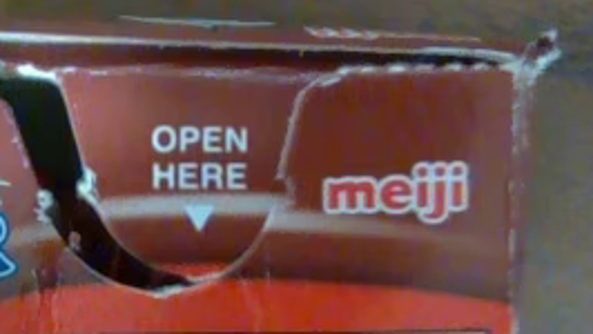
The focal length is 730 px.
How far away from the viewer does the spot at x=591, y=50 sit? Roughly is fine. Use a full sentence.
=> The distance from the camera to the spot at x=591, y=50 comes out to 10 cm.
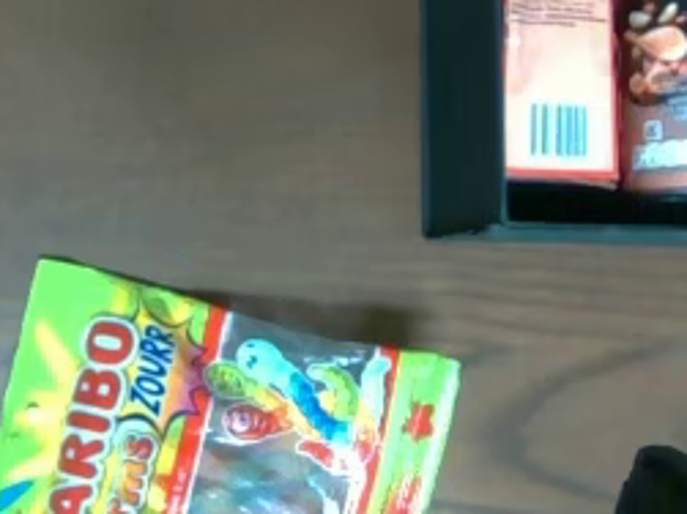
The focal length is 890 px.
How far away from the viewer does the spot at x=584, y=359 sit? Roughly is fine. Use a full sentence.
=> The distance from the camera to the spot at x=584, y=359 comes out to 44 cm.
